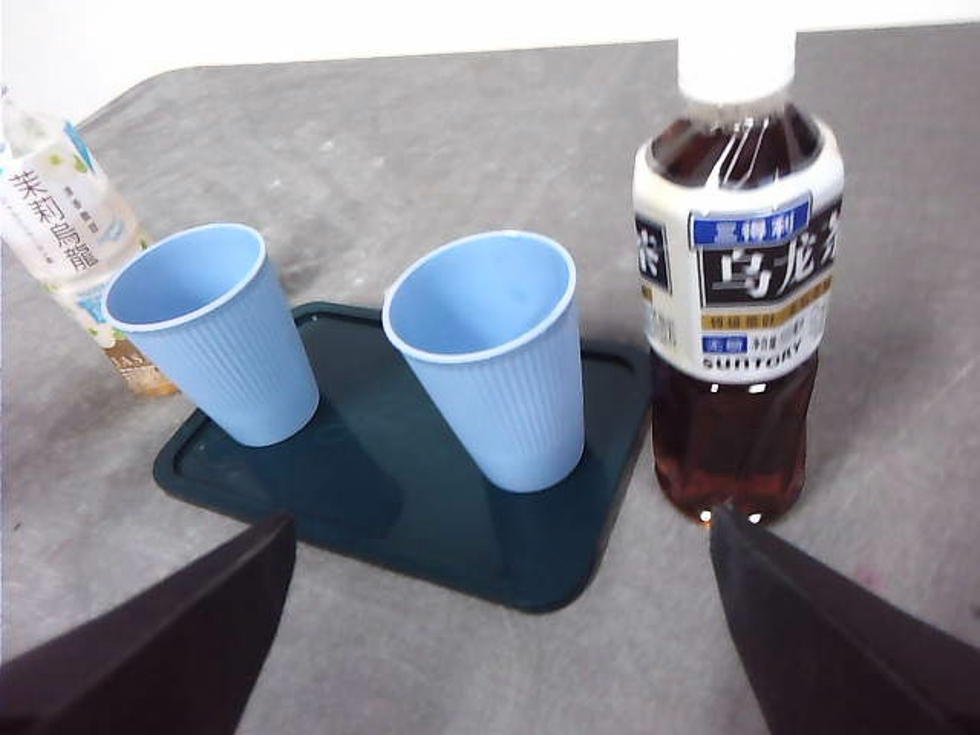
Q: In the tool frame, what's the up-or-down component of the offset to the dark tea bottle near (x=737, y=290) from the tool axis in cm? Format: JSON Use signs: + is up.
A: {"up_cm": 1.7}
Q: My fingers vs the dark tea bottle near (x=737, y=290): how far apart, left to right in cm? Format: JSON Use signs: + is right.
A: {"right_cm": 7.1}
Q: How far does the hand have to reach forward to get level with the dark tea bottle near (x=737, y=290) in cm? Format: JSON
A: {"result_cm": 10.0}
